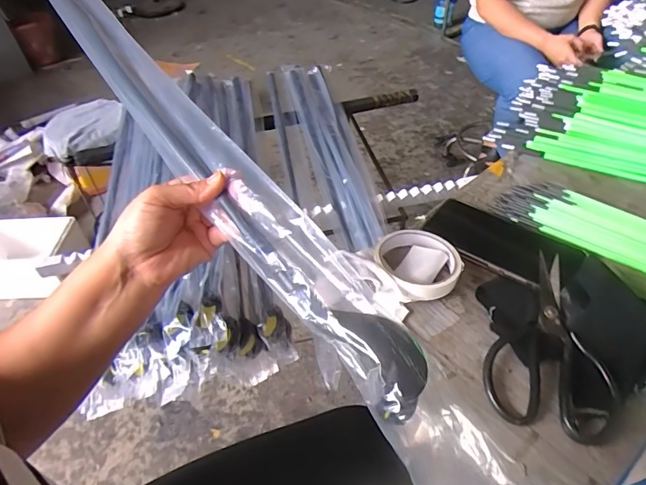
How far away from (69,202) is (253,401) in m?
1.091

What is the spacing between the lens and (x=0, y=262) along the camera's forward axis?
4.309ft

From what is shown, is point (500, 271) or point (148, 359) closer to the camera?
point (500, 271)

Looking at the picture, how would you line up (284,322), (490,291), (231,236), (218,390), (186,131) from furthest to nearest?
(218,390)
(284,322)
(490,291)
(186,131)
(231,236)

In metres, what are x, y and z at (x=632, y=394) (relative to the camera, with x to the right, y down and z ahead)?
(0.251, 0.123, 0.349)

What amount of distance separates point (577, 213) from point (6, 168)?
6.671ft

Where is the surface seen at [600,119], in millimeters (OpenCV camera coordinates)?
(388, -172, 601)

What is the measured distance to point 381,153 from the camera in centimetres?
199.0

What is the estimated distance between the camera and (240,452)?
1.748 feet

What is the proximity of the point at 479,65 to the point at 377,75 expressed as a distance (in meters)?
1.204

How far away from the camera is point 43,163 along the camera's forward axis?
1.798m

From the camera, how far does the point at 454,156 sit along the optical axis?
1.781 m

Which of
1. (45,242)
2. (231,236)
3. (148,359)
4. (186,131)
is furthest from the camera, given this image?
(45,242)

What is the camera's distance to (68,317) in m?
0.332

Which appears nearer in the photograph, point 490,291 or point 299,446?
point 490,291

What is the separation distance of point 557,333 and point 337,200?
59.2 cm

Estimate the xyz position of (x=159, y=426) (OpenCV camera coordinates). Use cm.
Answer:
(-42.3, 47.6, 111.4)

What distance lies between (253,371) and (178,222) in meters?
0.410

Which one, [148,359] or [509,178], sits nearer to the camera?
[509,178]

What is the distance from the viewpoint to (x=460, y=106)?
6.945 ft

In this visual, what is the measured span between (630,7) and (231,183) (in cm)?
96.4

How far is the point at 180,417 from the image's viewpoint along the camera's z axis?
44.44 inches

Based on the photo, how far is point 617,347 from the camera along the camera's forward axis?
365 millimetres
